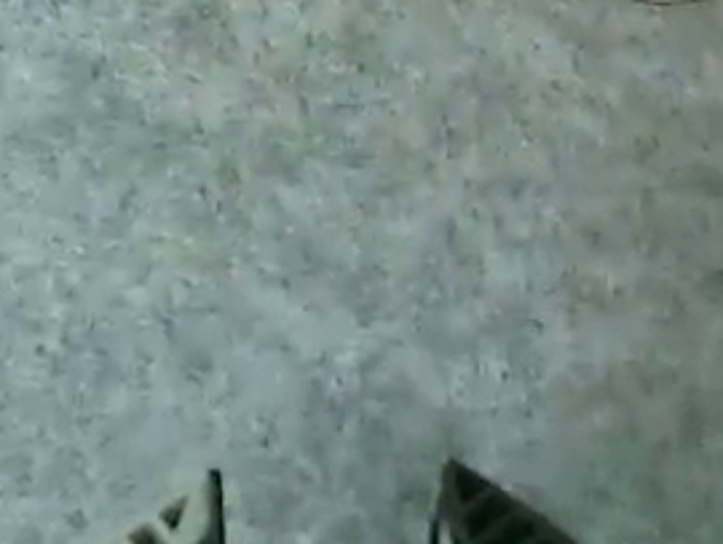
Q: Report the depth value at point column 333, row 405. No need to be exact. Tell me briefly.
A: Looks like 0.19 m.
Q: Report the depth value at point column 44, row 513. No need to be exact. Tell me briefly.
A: Looks like 0.18 m.
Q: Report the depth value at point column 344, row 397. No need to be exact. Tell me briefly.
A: Looks like 0.19 m.
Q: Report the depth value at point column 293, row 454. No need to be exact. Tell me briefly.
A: Looks like 0.19 m.
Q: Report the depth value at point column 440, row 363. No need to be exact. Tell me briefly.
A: Looks like 0.19 m.
